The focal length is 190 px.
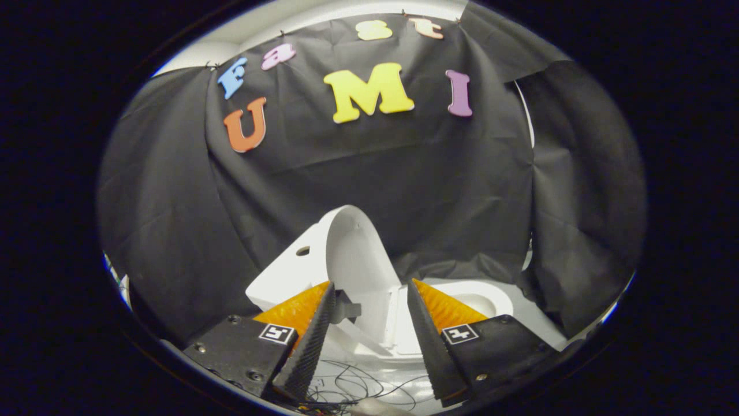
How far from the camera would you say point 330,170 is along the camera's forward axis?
3.032ft

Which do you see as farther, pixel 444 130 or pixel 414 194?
pixel 414 194

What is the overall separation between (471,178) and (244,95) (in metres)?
1.497

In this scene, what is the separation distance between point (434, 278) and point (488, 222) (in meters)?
0.620

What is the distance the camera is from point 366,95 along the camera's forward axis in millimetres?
728

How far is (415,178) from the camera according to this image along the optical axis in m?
0.949

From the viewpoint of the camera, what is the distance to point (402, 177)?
3.108ft

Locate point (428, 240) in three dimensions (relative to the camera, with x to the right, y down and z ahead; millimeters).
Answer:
(339, 215, 1140)

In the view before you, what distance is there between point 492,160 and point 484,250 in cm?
65.4

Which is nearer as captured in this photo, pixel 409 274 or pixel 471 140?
pixel 471 140

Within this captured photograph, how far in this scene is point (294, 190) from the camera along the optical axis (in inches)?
37.94

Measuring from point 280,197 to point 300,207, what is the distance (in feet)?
0.464

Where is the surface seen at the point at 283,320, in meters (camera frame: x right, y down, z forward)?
(-0.056, 0.078, 0.084)

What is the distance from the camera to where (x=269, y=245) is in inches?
42.46

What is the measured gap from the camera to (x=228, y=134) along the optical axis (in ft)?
2.586

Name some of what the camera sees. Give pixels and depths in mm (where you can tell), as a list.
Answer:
- black cloth [376, 167]: 924 mm
- white tank [288, 268]
- white floor [398, 384]
- lid [352, 248]
- toilet [378, 324]

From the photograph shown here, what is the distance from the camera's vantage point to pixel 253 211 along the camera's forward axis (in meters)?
1.009

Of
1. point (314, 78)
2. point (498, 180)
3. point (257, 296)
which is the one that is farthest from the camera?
point (498, 180)
